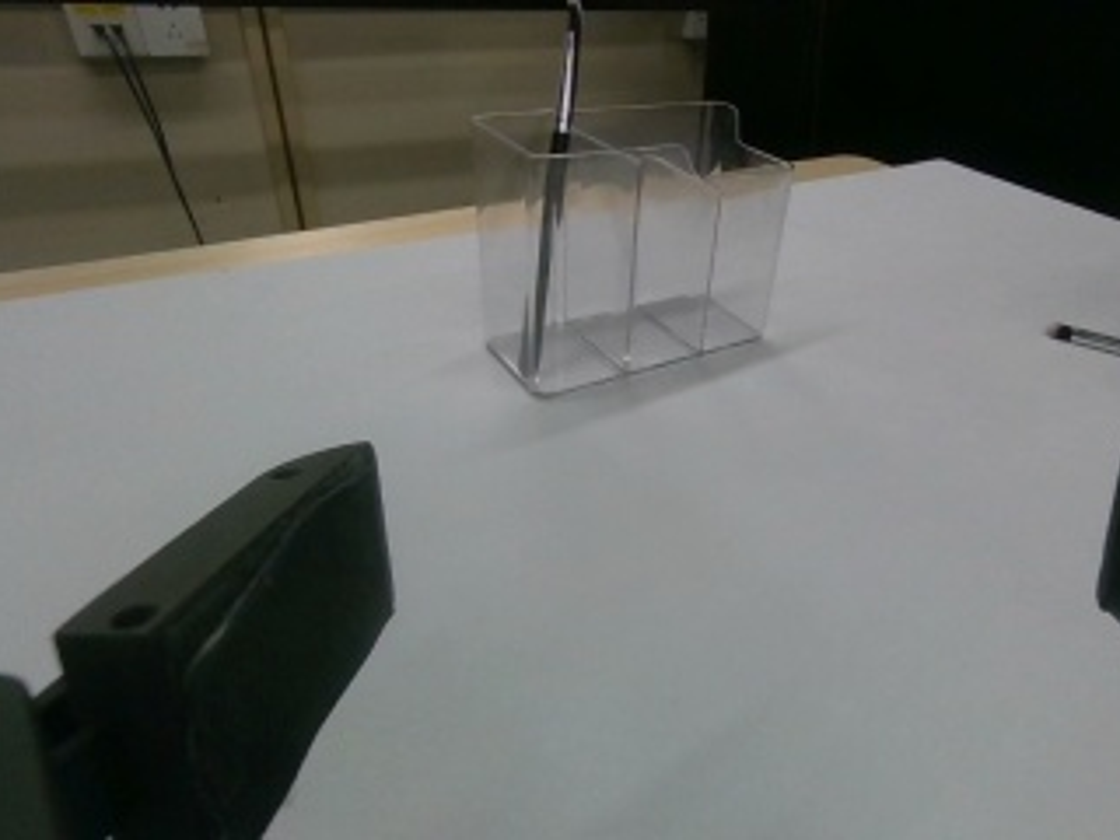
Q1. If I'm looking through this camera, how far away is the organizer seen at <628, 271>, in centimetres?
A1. It's 30.5 centimetres away.

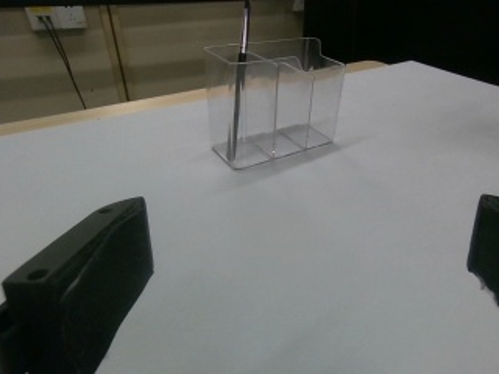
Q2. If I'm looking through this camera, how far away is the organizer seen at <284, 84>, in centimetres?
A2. It's 29.9 centimetres away.

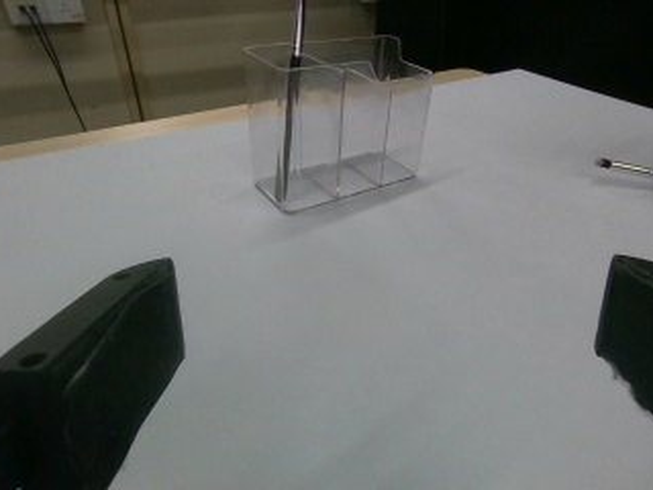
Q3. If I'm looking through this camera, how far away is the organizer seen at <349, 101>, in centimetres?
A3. It's 29.1 centimetres away.

